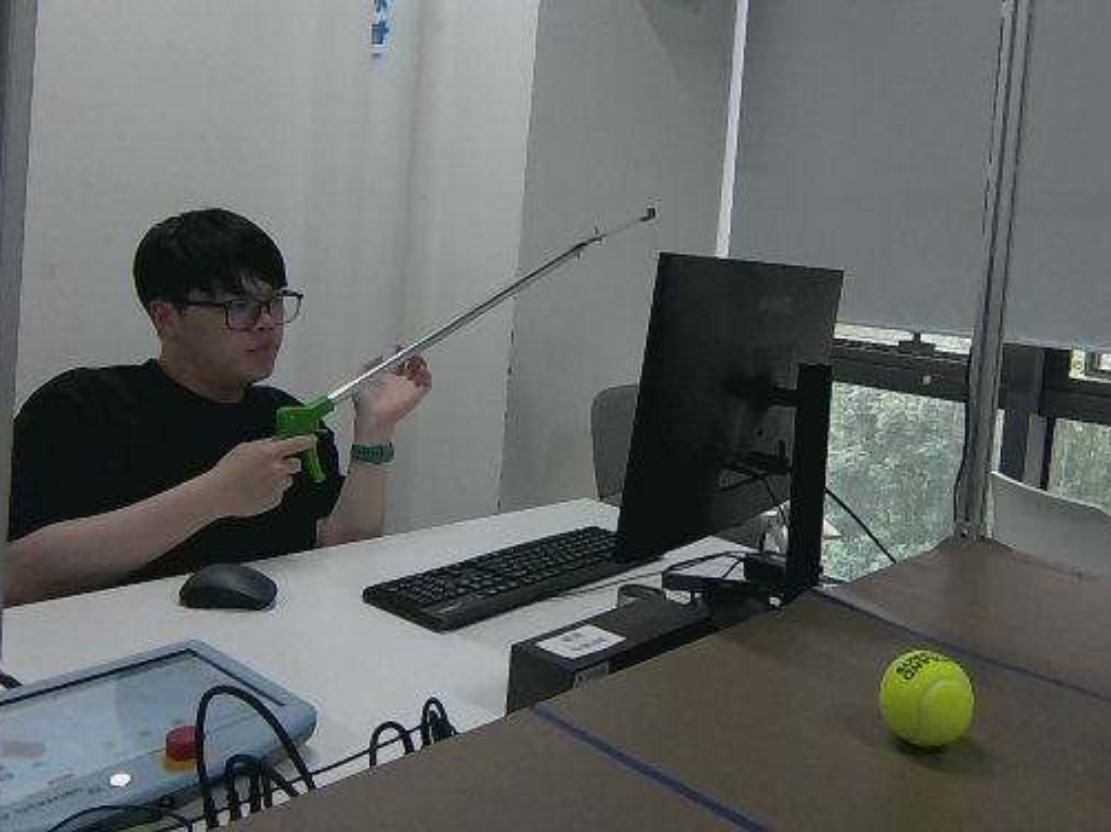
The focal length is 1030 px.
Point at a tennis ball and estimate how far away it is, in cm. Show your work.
Position in the image: (926, 693)
Edges: (926, 651), (926, 746)
Size in the image = 746 - 651 = 95 px
Physical size ≈ 6.6 cm
Depth = focal length · physical size / size in the image = 1030 · 6.6 / 95 = 71.6 cm
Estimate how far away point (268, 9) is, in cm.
249.0
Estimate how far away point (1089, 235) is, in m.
2.440
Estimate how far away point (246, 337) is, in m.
1.355
